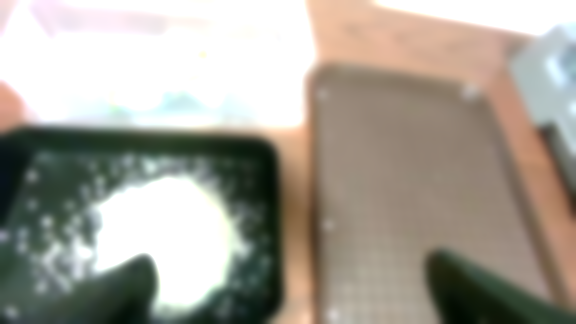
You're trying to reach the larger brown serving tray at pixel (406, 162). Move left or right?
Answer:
Pretty sure it's right.
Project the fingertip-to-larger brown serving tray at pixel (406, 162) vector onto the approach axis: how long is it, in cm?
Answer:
Around 28.8 centimetres forward.
